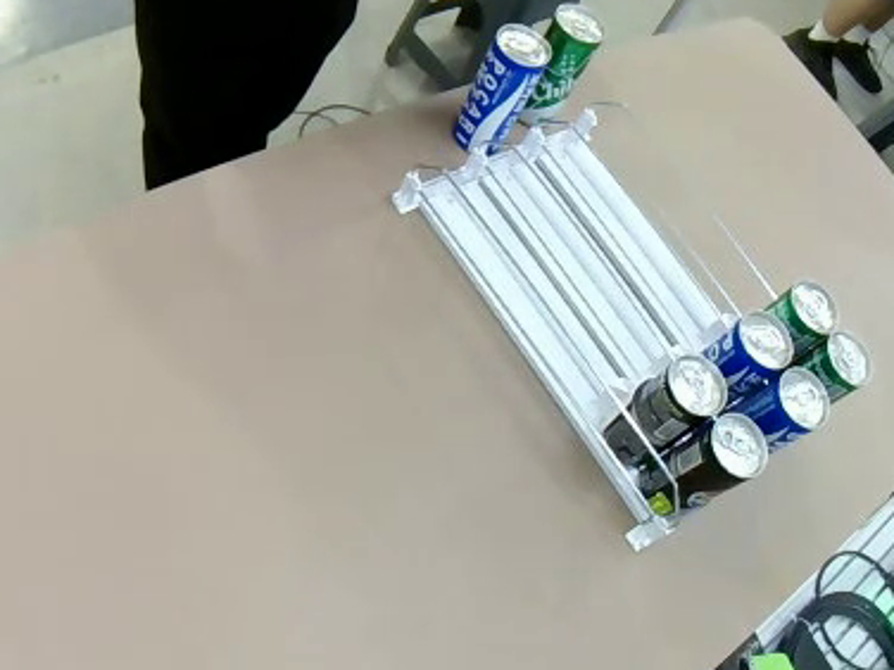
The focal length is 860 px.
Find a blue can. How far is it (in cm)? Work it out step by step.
Location: (752, 355)
Edges: (735, 323), (767, 382)
Span in pixels = √((767 - 735)² + (382 - 323)²) = 67 px
Real span ≈ 5.2 cm
Distance = focal length × real span / span in pixels = 860 × 5.2 / 67 = 66.7 cm
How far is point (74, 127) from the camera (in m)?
1.687
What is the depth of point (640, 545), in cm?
70.4
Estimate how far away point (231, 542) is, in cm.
61.0
